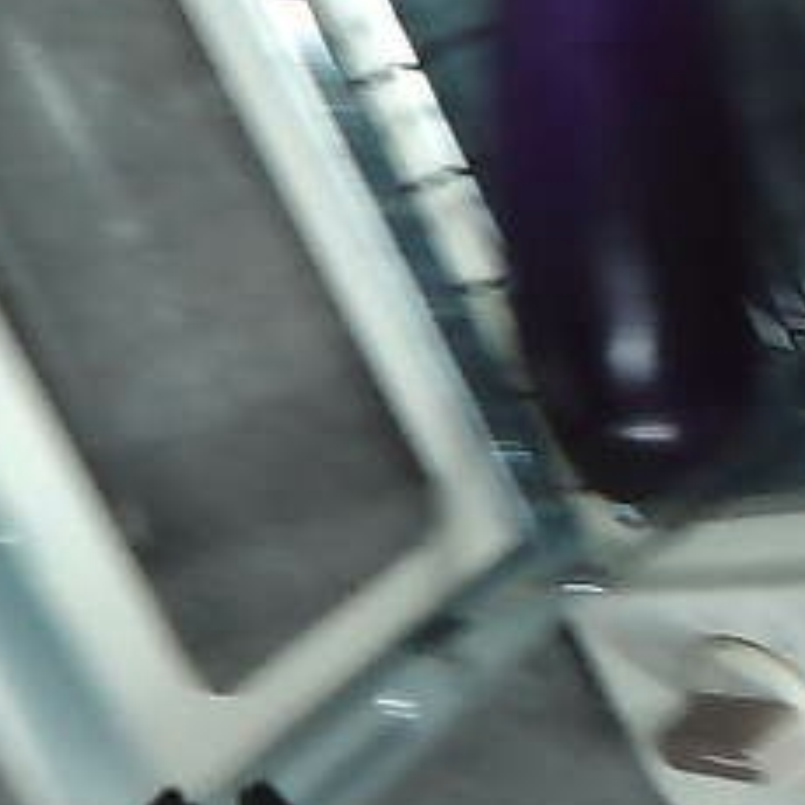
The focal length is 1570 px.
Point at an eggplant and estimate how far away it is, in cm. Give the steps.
Location: (621, 180)
Edges: (497, 73), (717, 60)
Size in pixels = √((717 - 497)² + (73 - 60)²) = 220 px
Real size ≈ 4.2 cm
Distance from the camera = focal length · real size / size in pixels = 1570 · 4.2 / 220 = 30.0 cm
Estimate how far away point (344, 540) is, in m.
0.398
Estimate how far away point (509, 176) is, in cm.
32.9
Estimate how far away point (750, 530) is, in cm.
33.3
